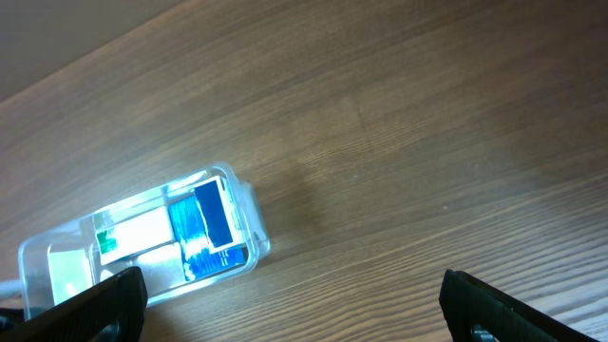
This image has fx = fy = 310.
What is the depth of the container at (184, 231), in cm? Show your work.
Real size ≈ 31.4 cm
Edges: (22, 290), (258, 208)
Size in the image = √((258 - 22)² + (290 - 208)²) = 250 px
Distance from the camera = focal length · real size / size in the image = 310 · 31.4 / 250 = 38.9 cm
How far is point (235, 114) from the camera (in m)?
0.478
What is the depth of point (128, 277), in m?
0.084
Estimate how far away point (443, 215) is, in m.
0.394
